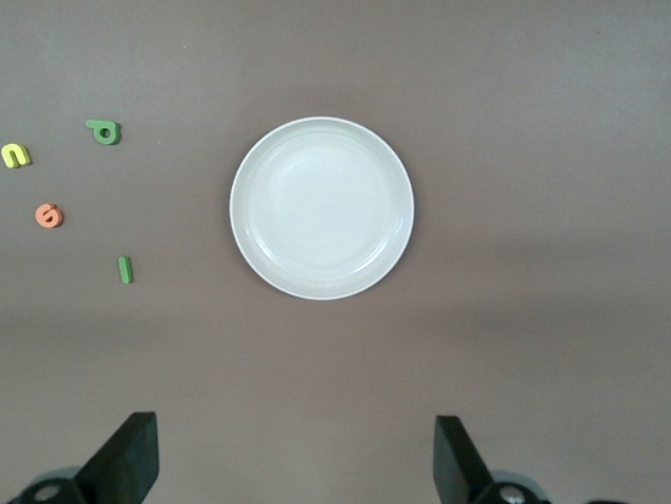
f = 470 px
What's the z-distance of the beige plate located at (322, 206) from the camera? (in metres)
0.527 m
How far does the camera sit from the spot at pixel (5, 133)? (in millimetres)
511 mm
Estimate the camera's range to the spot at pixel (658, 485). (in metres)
0.610 m
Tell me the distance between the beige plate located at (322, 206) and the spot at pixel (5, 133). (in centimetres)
35.7 cm
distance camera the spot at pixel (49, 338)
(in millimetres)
566 mm
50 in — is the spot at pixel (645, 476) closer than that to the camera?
Yes
